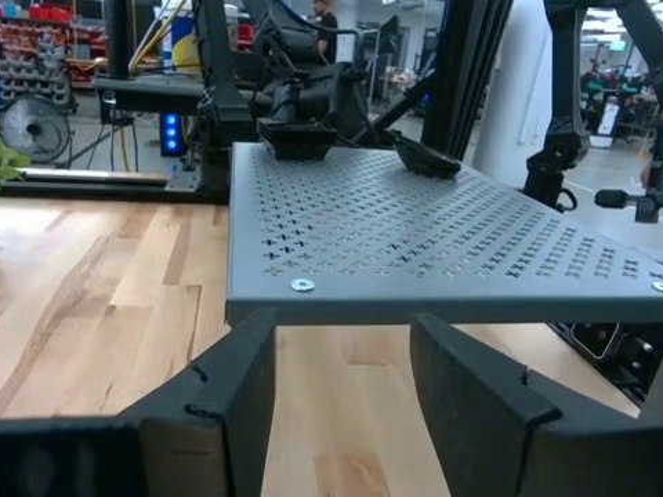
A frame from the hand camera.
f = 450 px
Which is further into the scene, the surface at [8, 158] or the surface at [227, 111]?
=> surface at [227, 111]
Need the closer of the surface at [355, 80] and the surface at [108, 182] to the camera.
=> surface at [355, 80]
Is the surface at [455, 381] nearer to the camera than the surface at [7, 409], or the other way round?
=> surface at [455, 381]
If I drew a straight line from the surface at [355, 80] to the surface at [7, 409], how long would it be in millimetres? No need to be exact.
=> 488
In this picture, how far from the camera is the surface at [177, 271] in millimetres? No need to be exact.
=> 546
